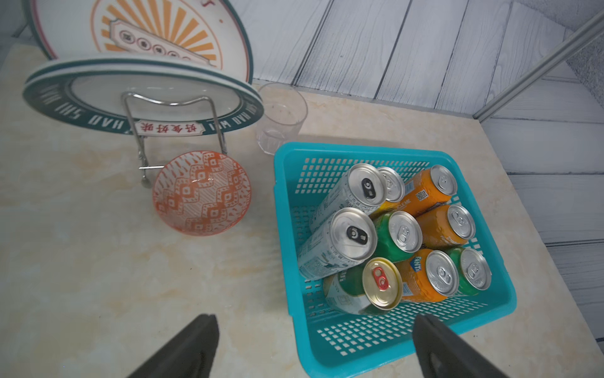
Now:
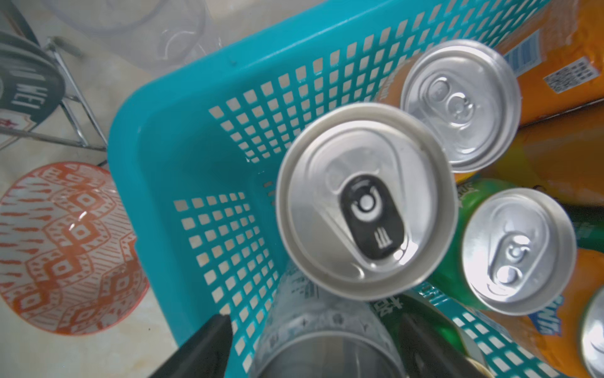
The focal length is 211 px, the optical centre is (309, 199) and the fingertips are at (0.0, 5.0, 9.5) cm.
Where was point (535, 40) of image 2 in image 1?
[412, 182]
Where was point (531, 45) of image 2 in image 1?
[411, 184]
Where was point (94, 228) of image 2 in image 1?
[208, 177]
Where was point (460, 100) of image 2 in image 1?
[388, 182]
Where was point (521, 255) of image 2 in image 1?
[406, 233]
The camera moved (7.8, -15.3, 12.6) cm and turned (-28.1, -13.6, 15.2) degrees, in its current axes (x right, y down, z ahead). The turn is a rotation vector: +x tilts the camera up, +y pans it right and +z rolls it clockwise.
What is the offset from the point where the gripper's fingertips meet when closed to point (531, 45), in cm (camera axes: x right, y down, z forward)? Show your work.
Same point in image 1: (411, 184)
Lens distortion: small, but non-square pixels can throw off triangulation
Estimated depth ≈ 13.1 cm
Right of the camera ≈ 13.7 cm
Down from the camera ≈ -9.0 cm
Offset = (right, down, depth) − fingertips = (13.7, -9.0, 13.1) − (0.0, 5.0, 9.5) = (13.7, -14.0, 3.6) cm
Between the fingers? no
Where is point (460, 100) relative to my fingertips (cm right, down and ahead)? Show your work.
Same point in image 1: (388, 182)
Lens distortion: small
Corrected for the turn = (388, 182) rotated by (28.1, 13.6, -15.2) degrees = (453, 12)
Shift in y = 12 − 100 = -88 px
Pixels from centre = 12 − 199 = -187 px
Depth = (focal length × move down − pixels from centre × move ahead) / shift = (211 × (-15.3) − (-187) × 12.6) / (-88) = (-3228.3 − (-2356.2)) / (-88) = -872.1 / (-88) = 9.9 cm
Right of the camera ≈ 7.1 cm
Down from the camera ≈ -4.4 cm
Offset = (right, down, depth) − fingertips = (7.1, -4.4, 9.9) − (0.0, 5.0, 9.5) = (7.1, -9.4, 0.4) cm
Between the fingers? no
